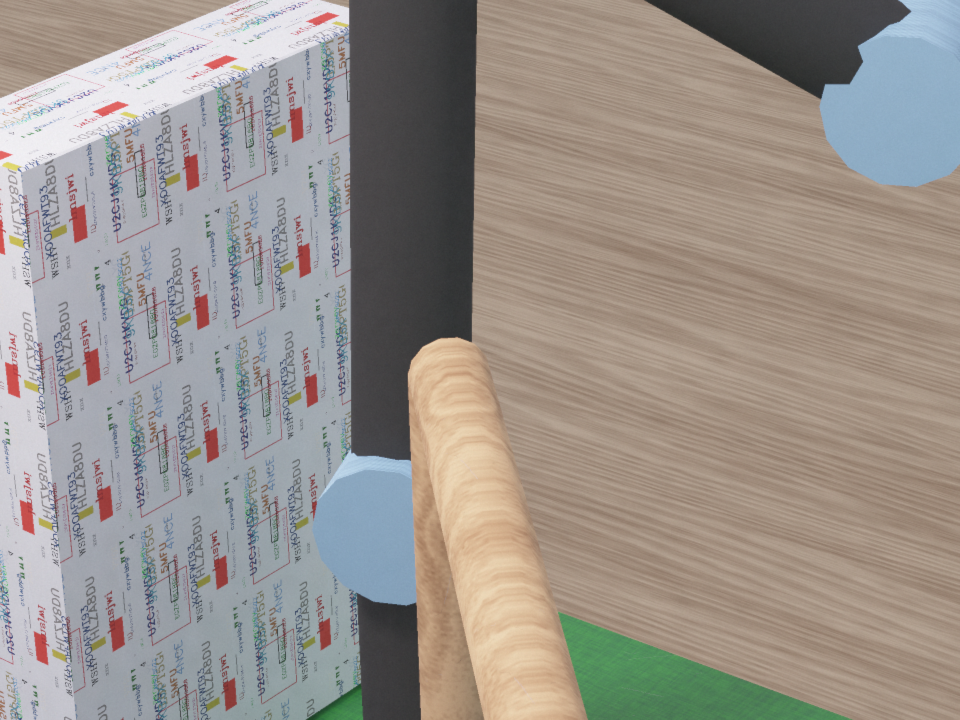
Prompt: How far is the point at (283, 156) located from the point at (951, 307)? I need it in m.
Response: 1.98 m

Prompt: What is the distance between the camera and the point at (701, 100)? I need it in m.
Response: 3.58 m

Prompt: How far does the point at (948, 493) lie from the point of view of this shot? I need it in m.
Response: 2.72 m

